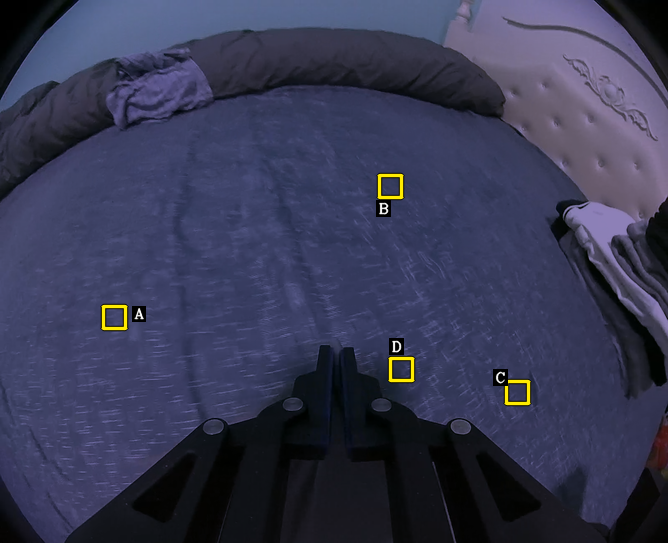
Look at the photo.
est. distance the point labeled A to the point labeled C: 35.8 centimeters
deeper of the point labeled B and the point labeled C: the point labeled B
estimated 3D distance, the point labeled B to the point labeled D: 21.8 centimeters
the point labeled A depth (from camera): 15.1 centimeters
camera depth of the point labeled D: 17.6 centimeters
